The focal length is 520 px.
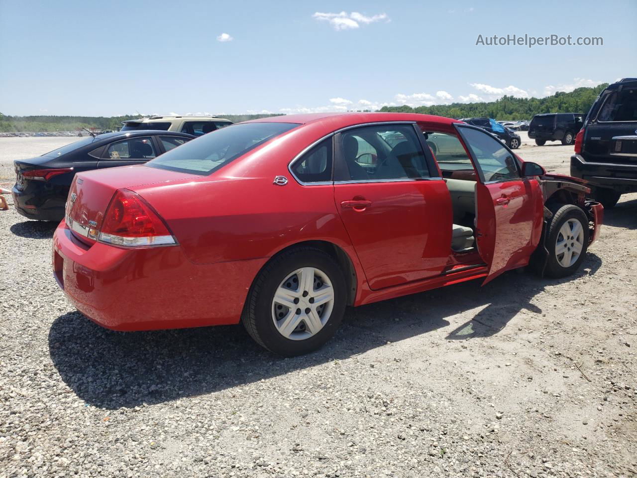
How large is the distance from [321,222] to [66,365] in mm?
1898

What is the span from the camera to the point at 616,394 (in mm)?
3150

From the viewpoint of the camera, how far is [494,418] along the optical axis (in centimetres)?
288

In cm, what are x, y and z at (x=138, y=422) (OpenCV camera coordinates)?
(-97, 98, 278)

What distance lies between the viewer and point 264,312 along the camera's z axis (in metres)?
3.31

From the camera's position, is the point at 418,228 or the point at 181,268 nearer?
the point at 181,268

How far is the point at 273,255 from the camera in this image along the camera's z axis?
3.32 metres

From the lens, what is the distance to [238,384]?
127 inches

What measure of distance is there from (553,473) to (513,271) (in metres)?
3.44

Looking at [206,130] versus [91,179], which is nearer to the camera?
[91,179]

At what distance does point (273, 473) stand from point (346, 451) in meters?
0.38

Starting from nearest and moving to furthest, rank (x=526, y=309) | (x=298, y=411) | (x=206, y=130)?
(x=298, y=411), (x=526, y=309), (x=206, y=130)

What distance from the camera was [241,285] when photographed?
10.5ft

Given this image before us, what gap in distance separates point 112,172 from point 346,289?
184 cm

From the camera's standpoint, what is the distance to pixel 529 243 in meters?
4.86

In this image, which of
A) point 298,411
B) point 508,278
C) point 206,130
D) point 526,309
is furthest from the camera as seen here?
point 206,130

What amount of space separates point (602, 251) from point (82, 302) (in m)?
5.89

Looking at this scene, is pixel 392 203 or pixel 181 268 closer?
pixel 181 268

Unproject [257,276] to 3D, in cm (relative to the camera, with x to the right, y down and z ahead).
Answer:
(-39, 24, 330)

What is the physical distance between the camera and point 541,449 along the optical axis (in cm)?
262

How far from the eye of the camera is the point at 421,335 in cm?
398

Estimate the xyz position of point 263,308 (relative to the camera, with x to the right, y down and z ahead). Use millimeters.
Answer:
(-350, 445, 3303)

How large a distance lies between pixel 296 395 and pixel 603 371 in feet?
6.69
